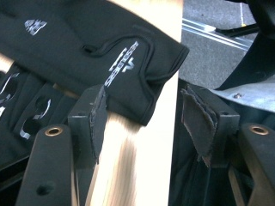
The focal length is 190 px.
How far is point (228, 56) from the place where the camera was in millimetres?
960

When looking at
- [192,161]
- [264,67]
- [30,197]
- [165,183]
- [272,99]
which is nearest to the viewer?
[30,197]

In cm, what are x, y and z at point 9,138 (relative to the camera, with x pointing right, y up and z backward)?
(-8.4, -2.3, -12.0)

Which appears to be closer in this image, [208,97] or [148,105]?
[208,97]

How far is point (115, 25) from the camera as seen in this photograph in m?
0.17

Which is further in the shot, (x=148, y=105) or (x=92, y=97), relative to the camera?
(x=148, y=105)

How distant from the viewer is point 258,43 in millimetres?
292

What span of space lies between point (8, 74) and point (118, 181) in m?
0.11

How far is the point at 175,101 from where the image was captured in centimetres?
17.2

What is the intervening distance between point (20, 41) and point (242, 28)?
1.05 meters

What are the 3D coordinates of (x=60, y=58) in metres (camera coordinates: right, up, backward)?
(-0.060, 0.034, -0.143)

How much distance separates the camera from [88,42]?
15.6cm

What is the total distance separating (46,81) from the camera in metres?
0.14

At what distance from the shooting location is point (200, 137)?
89mm

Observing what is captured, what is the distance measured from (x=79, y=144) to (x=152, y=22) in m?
0.17

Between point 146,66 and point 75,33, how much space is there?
0.07 metres

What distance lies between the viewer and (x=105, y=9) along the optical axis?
0.17m
